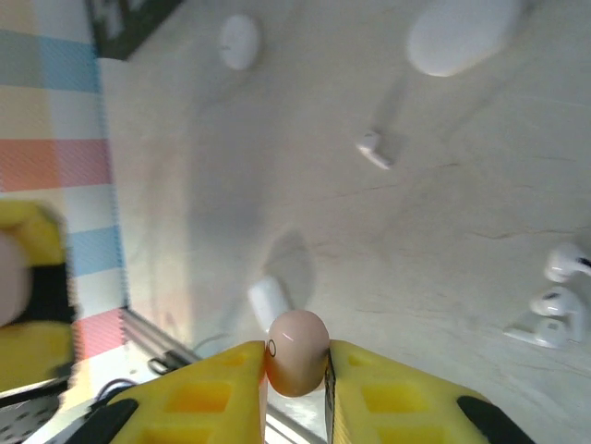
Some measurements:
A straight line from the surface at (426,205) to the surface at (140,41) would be 0.453 metres long.
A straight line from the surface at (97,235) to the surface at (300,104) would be 0.578 metres long.
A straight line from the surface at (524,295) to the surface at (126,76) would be 0.594 metres long.
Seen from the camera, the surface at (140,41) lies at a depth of 0.494 metres.
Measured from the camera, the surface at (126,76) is 0.562 metres away.
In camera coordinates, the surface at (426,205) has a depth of 0.253 metres.
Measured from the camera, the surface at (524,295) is 0.218 metres away.
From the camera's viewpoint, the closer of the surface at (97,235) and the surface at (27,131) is the surface at (27,131).
